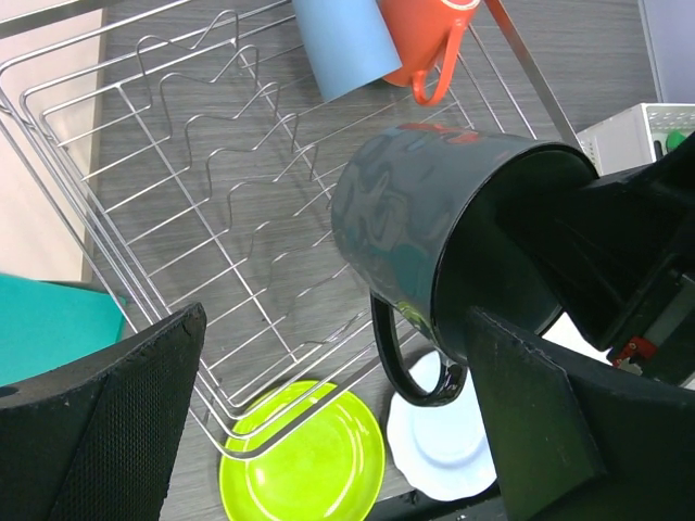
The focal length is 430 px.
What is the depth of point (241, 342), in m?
0.390
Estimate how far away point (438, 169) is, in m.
0.153
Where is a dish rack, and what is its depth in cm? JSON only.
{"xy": [203, 130], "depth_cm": 40.0}
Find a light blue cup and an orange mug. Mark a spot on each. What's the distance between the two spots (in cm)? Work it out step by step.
Light blue cup: at (349, 43), depth ≈ 34.8 cm
Orange mug: at (426, 27), depth ≈ 36.2 cm
Gap in the image plane ≈ 7.0 cm
Depth gap = 36.2 - 34.8 = 1.4 cm
Total distance = √(gap in the image plane² + depth gap²) = √(7.0² + 1.4²) = 7.1 cm
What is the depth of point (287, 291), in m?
0.408
